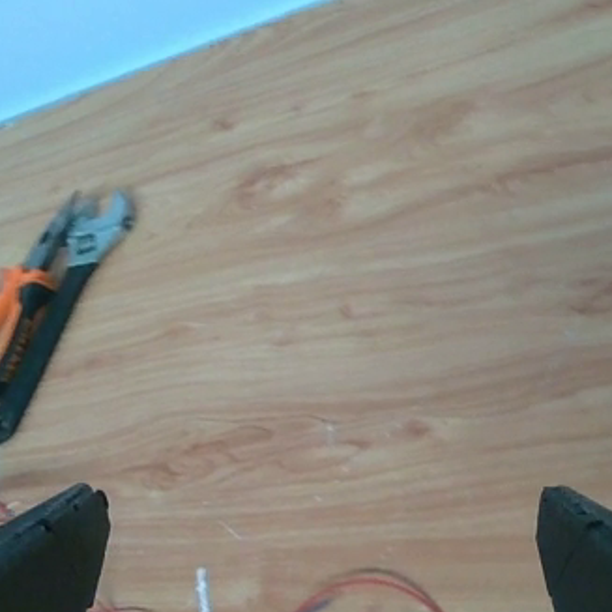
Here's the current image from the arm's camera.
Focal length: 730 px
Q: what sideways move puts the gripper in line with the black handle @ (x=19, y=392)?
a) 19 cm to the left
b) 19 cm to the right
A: a
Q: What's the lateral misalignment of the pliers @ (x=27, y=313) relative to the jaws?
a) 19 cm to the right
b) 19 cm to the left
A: b
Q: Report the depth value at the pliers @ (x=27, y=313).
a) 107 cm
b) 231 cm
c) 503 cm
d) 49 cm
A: d
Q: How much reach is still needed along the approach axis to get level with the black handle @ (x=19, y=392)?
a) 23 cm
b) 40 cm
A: a
